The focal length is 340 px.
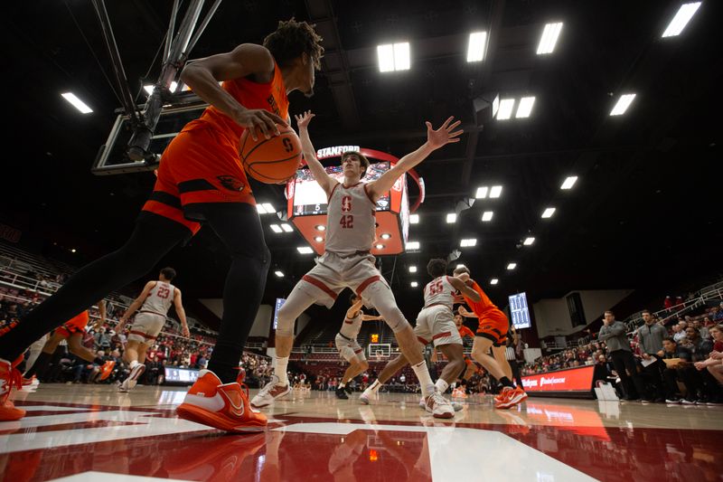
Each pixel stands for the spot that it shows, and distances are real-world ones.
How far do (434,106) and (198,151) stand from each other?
6990 mm

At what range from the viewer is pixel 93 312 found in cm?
936

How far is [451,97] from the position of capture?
725 cm

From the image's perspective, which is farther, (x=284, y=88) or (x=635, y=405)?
(x=635, y=405)

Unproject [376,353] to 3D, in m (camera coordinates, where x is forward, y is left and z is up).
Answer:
(23.81, -1.05, -7.91)

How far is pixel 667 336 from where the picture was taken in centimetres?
627

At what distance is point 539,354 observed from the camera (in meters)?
22.0

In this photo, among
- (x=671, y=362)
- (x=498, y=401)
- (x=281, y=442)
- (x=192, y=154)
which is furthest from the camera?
(x=671, y=362)

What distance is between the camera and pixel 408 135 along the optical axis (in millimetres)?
7742

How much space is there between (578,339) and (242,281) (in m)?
23.6

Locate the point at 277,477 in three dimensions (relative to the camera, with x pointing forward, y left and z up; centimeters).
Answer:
(65, 16, -46)

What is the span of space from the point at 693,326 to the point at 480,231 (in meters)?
8.60

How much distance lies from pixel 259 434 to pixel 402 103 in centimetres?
746

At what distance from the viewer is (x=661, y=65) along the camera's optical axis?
683cm

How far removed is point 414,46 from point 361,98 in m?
1.63

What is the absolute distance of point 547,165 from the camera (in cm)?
1000

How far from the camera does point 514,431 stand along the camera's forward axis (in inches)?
57.5

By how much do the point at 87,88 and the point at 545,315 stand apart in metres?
27.1

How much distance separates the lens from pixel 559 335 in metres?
23.1

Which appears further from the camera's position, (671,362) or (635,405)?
(671,362)

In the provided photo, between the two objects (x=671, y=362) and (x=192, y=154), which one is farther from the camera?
(x=671, y=362)

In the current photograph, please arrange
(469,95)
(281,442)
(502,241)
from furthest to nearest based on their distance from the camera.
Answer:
(502,241), (469,95), (281,442)

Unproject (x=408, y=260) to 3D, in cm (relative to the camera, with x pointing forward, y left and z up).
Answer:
(1770, -244, -104)
